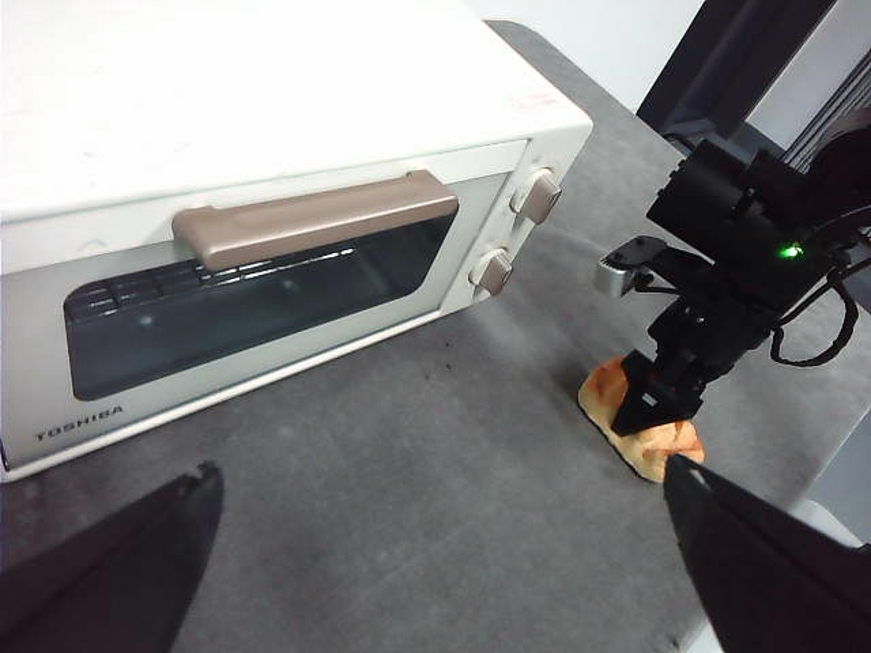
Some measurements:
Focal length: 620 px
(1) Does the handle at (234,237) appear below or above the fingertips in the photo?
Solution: Above
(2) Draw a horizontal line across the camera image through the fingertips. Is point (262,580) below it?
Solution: Yes
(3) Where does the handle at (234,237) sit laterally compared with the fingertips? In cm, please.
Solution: Left 8.3 cm
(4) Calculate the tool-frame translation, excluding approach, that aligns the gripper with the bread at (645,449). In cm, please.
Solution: Right 15.4 cm, down 18.6 cm
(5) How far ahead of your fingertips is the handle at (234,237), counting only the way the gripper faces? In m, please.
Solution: Around 0.132 m
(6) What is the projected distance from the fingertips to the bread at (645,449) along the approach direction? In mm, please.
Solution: Around 312 mm
